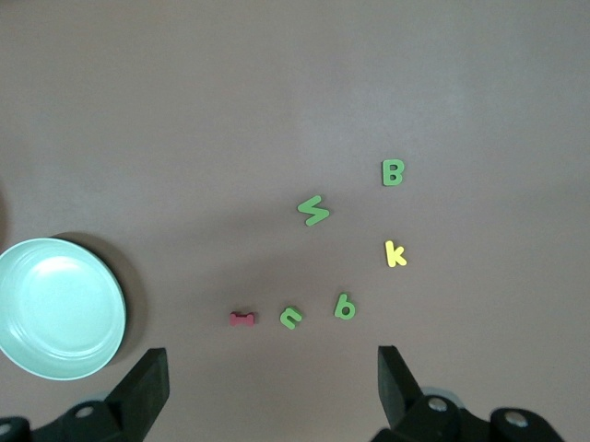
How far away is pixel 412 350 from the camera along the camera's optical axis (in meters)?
0.46

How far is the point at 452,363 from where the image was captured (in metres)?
0.46

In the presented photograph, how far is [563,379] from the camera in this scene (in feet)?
1.49

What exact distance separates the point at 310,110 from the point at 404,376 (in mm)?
364

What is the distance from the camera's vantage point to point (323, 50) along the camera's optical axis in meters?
0.42

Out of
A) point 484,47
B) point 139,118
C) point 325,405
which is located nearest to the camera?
point 484,47

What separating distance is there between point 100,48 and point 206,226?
0.849ft

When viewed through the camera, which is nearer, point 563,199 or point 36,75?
point 563,199

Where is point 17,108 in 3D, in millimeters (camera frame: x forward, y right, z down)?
(461, -364, -149)

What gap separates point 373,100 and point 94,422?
411mm

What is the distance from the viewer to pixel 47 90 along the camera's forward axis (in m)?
0.46

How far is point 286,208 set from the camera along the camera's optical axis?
0.45 metres

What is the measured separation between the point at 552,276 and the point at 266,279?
0.36m

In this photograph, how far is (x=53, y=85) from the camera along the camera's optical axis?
453mm

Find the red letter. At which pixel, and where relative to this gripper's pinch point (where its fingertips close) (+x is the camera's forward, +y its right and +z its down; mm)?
(242,319), offset (305, -60, 69)

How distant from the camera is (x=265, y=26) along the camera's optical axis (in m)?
0.42

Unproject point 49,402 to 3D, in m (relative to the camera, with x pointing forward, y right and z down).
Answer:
(0.520, -0.364, 0.266)

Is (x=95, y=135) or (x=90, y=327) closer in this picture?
(x=95, y=135)
